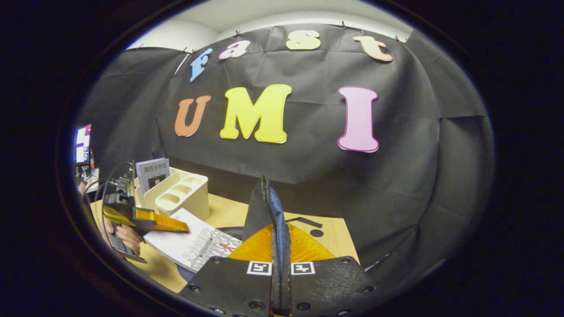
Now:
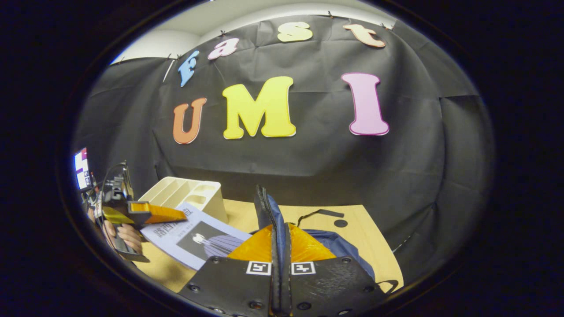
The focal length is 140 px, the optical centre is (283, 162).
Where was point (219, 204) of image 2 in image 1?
[203, 197]
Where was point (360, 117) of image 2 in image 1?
[350, 132]
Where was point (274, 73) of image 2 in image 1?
[275, 80]
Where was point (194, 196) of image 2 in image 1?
[181, 186]
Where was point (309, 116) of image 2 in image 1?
[301, 126]
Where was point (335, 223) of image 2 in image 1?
[312, 232]
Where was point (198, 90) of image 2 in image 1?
[204, 88]
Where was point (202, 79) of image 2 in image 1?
[209, 77]
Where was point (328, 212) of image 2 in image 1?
[307, 221]
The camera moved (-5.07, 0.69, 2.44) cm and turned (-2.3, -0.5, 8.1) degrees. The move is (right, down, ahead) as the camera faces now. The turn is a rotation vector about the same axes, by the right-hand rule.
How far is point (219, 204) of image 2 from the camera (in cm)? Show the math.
Same point in image 1: (203, 197)
Lens distortion: too large to triangulate
Depth by eye ≈ 45.3 cm
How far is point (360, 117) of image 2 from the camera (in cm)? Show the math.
Same point in image 1: (350, 132)
Lens distortion: too large to triangulate
Depth by eye ≈ 44.7 cm
